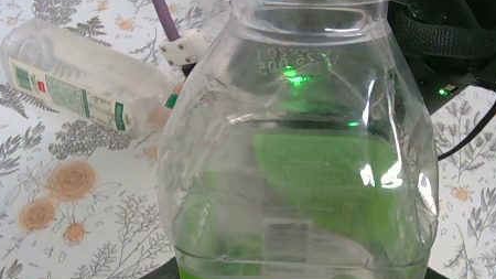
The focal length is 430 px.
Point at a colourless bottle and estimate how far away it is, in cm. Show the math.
Position in the image: (85, 87)
Endpoints: (1, 44), (159, 108)
Size in the image = √((159 − 1)² + (108 − 44)²) = 170 px
Real size ≈ 14.8 cm
Depth = focal length × real size ÷ size in the image = 430 × 14.8 ÷ 170 = 37.4 cm
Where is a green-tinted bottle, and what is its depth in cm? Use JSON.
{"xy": [298, 200], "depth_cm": 8.4}
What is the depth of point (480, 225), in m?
0.43
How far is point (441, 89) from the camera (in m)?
0.22
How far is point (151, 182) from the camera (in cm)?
40.6
